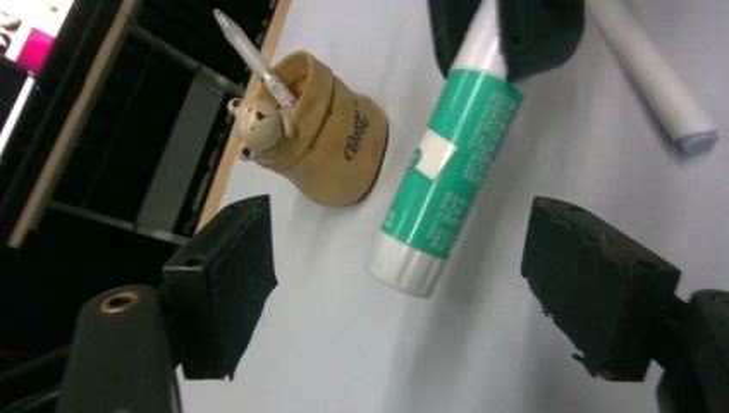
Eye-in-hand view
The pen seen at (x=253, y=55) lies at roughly twenty-five centimetres from the camera.
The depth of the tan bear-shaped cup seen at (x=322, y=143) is twenty-three centimetres.
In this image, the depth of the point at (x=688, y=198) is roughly fourteen centimetres.
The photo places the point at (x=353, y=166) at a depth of twenty-four centimetres.
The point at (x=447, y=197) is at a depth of eleven centimetres.
